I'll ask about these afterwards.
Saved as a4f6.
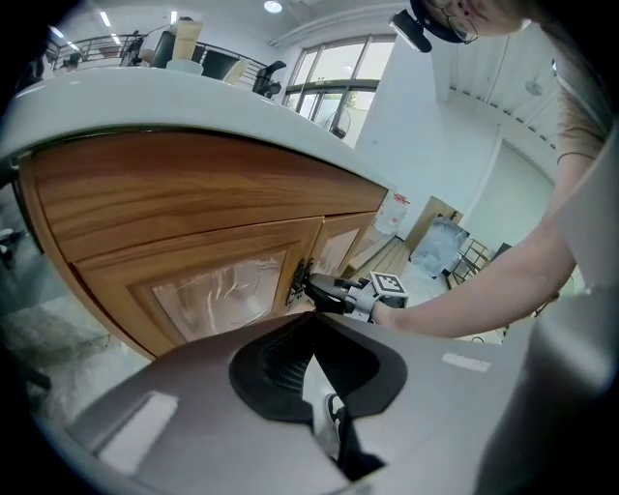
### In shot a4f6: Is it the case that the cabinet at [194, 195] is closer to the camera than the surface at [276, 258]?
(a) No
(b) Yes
(b) Yes

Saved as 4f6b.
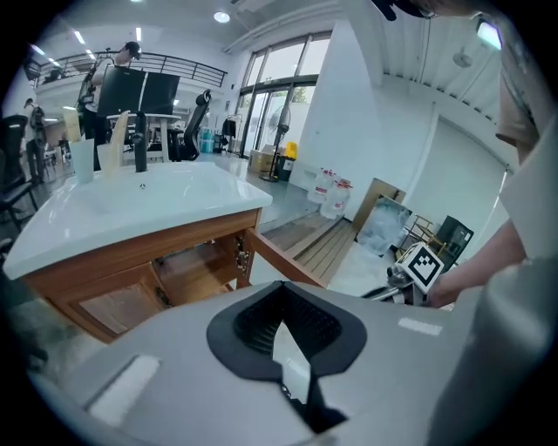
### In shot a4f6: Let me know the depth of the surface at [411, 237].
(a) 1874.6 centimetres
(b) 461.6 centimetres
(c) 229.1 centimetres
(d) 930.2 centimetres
(c) 229.1 centimetres

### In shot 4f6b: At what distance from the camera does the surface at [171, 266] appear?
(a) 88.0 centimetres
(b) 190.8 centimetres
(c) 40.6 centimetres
(c) 40.6 centimetres

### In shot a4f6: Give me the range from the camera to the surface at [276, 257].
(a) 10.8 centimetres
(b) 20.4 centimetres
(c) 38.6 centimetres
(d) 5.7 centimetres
(b) 20.4 centimetres

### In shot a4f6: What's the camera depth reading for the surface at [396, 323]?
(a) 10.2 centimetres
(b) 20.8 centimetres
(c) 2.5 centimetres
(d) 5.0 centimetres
(b) 20.8 centimetres

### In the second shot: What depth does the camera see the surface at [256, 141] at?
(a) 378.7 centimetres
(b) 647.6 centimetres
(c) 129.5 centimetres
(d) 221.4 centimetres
(a) 378.7 centimetres

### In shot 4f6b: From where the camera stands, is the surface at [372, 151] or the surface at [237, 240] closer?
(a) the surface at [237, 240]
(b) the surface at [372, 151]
(a) the surface at [237, 240]

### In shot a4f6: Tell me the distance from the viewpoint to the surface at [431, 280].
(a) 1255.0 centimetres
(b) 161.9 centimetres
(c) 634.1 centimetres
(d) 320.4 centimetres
(b) 161.9 centimetres

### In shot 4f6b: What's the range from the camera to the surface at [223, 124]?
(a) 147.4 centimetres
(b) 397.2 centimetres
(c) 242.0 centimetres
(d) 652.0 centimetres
(b) 397.2 centimetres

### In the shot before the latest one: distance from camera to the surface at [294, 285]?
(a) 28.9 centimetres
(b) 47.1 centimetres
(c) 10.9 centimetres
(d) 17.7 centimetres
(a) 28.9 centimetres

